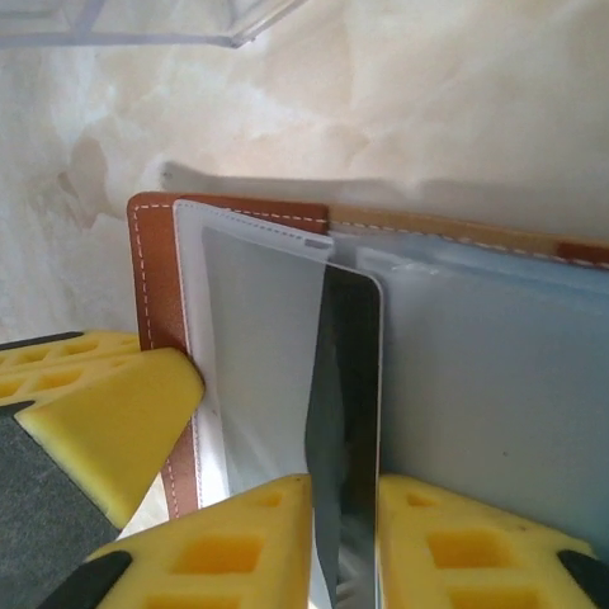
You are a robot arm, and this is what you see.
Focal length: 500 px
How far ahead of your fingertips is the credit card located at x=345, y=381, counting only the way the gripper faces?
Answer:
1.0 cm.
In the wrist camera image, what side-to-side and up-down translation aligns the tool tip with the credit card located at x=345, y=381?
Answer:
Left: 0.0 cm and up: 2.0 cm.
